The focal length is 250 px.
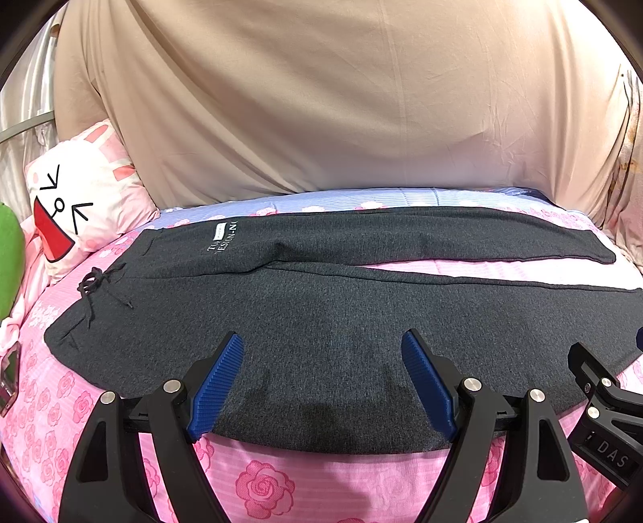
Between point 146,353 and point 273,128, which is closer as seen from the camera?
point 146,353

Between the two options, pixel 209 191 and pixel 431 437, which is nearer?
pixel 431 437

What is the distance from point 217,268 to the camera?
291 mm

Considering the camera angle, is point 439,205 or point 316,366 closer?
point 316,366

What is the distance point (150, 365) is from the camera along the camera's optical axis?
170mm

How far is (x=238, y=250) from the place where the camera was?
11.93 inches

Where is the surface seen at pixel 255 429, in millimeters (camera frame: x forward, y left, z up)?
(143, 47, -111)

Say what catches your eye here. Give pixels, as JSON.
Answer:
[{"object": "rose-print bedsheet", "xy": [265, 486]}]

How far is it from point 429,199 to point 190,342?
1.499 ft

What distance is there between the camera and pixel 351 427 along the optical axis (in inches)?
5.63

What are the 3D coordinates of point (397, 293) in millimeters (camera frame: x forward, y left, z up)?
(252, -78, -25)

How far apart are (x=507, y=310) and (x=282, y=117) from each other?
1.484ft

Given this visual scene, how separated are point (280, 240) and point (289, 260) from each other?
0.089 feet

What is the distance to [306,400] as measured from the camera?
6.41 inches

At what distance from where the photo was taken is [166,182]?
0.539 m

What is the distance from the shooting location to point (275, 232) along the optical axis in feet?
1.241

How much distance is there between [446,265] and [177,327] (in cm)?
31.2

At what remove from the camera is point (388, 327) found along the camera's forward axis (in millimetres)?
217
